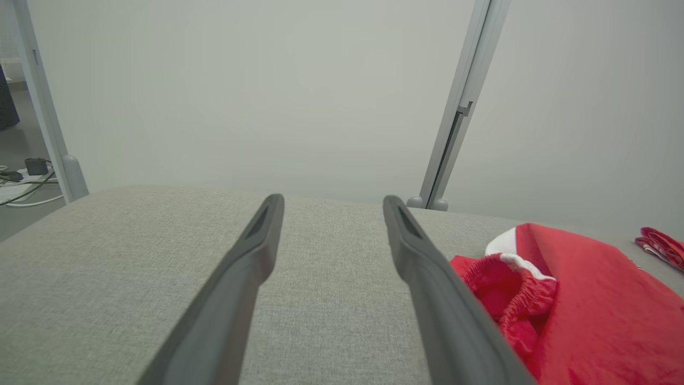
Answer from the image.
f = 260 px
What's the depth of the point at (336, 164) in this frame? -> roughly 0.702 m
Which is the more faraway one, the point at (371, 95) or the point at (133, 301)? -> the point at (371, 95)
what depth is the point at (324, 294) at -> roughly 0.238 m
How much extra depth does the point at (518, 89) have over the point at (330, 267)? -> roughly 0.330 m
